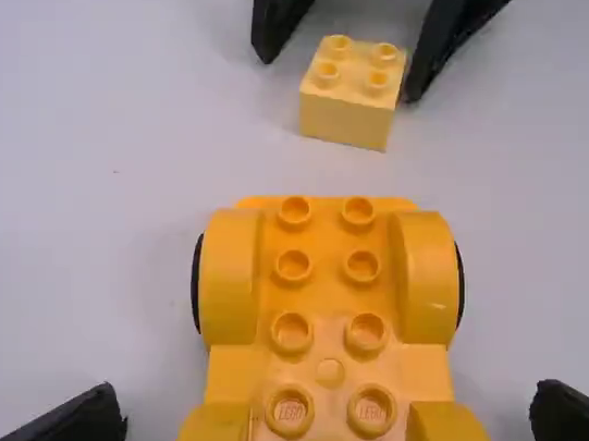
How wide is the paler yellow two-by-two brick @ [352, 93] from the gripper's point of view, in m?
0.033 meters
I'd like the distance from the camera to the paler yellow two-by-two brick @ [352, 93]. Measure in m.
0.142 meters
